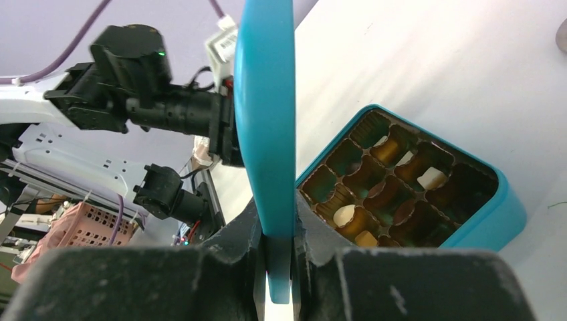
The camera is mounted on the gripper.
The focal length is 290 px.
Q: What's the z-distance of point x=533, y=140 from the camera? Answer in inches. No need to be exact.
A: ~10 inches
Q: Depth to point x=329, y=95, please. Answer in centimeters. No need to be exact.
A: ~51 centimeters
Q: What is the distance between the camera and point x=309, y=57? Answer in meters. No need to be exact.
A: ~0.66 meters
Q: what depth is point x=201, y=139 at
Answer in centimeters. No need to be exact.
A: ~74 centimeters
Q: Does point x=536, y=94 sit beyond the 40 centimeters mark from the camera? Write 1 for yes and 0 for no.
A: 0
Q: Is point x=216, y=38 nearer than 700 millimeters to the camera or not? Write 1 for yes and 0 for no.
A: 1
